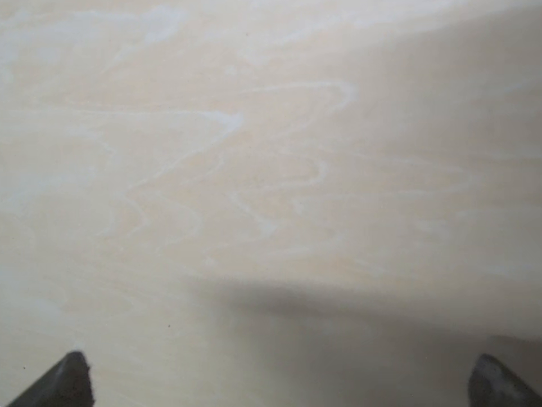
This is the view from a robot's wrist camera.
(1) Is the closest approach of the TCP's axis to the board located at (308, 106) within 2.5 cm?
[a] Yes
[b] No
Solution: b
(2) Would a 7 cm advance of the TCP along its approach vector fall short of the board located at (308, 106)?
[a] Yes
[b] No
Solution: b
